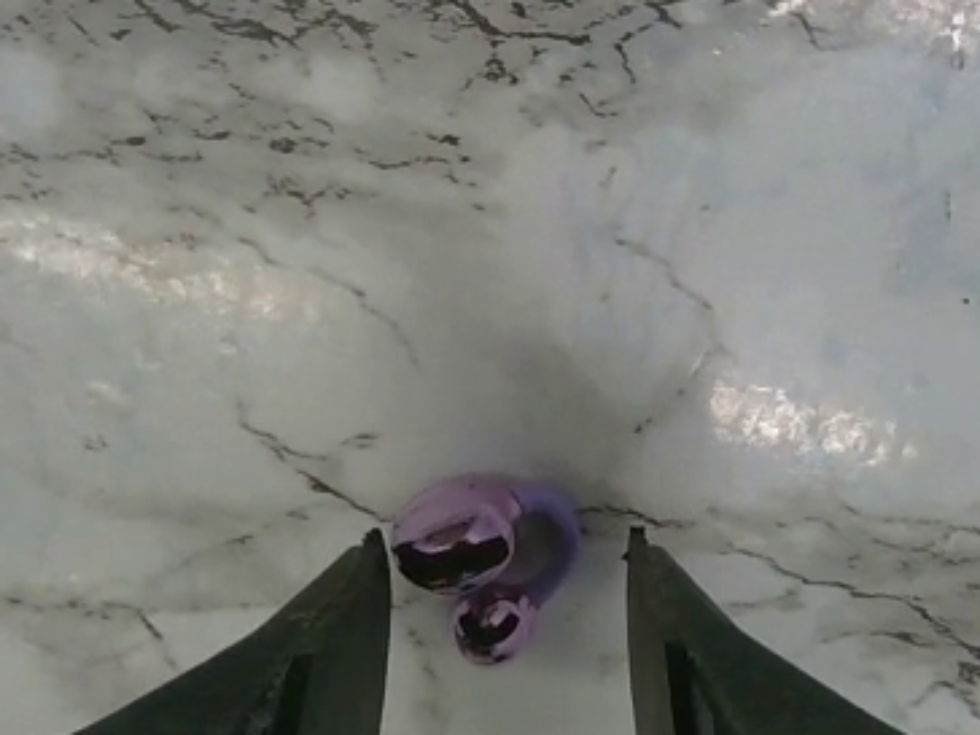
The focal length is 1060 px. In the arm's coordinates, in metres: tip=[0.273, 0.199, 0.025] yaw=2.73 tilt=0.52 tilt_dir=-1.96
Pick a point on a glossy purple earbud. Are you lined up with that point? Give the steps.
Glossy purple earbud: pixel (483, 537)
Going straight down, the gripper lands at: (505, 567)
Error right in the image: about -0.003 m
Error up in the image: about 0.005 m
Image right, in the arm's axes = (cos(yaw), sin(yaw)) = (cos(2.73), sin(2.73)) = (-0.916, 0.400)
Image up, in the arm's axes = (-sin(yaw), cos(yaw)) = (-0.400, -0.916)
Move = error right * image right + error up * image up = -0.003 * (-0.916, 0.400) + 0.005 * (-0.400, -0.916) = (0.001, -0.006) m
New position = tip + move = (0.273, 0.199) + (0.001, -0.006) = (0.274, 0.193) m
Distance to move = sqrt(0.001^2 + (-0.006)^2) = 0.006 m
Lined up (within 0.02 m)? 0.006 < 0.02, so yes
